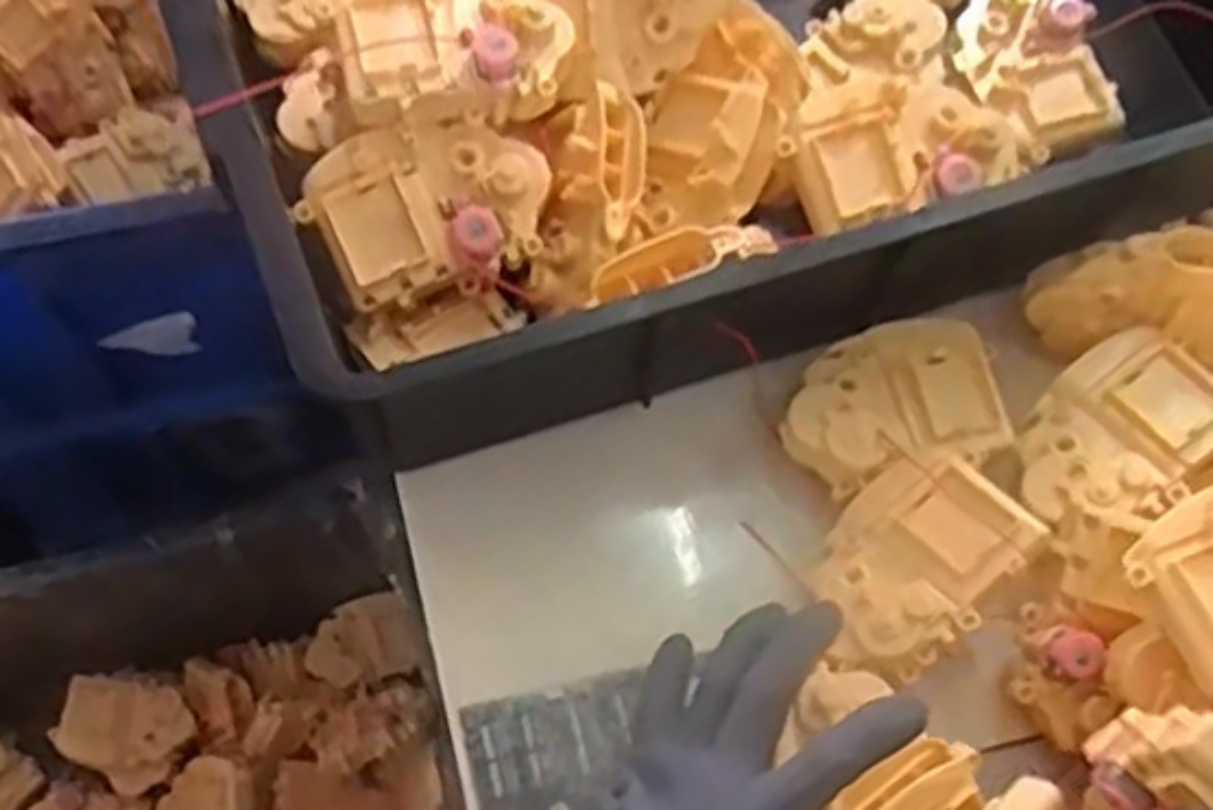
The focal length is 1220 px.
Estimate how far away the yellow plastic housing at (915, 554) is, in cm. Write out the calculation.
Endpoints: (992, 480), (834, 663)
Actual size ≈ 10.2 cm
Apparent size = √((992 − 834)² + (663 − 480)²) = 242 px
Depth = focal length × actual size / apparent size = 1220 × 10.2 / 242 = 51.4 cm
